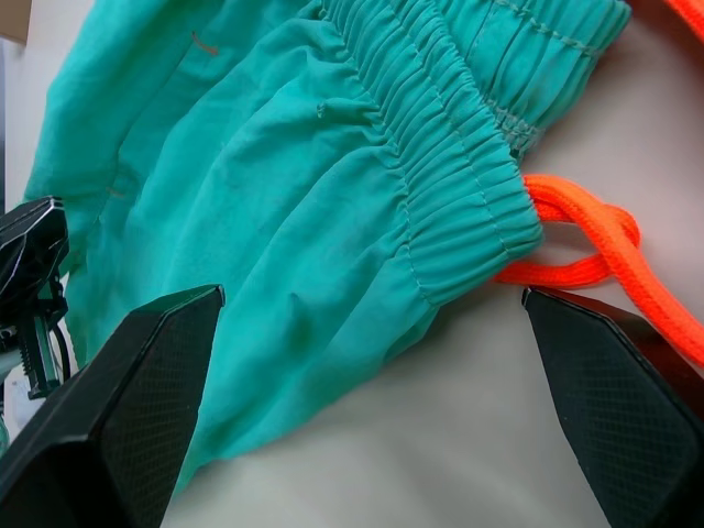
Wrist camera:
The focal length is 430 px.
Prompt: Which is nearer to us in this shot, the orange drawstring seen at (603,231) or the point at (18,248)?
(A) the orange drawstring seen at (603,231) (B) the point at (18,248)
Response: A

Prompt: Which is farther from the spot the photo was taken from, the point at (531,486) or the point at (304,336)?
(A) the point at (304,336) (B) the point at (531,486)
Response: A

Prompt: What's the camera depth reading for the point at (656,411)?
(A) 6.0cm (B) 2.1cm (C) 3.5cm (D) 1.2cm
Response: A

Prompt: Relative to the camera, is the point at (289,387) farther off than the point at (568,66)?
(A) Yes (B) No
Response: A

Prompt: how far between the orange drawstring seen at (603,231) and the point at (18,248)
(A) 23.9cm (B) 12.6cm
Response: A

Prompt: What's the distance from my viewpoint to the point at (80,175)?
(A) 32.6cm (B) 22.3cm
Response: B

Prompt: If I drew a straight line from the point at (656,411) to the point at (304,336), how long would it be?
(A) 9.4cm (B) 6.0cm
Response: A

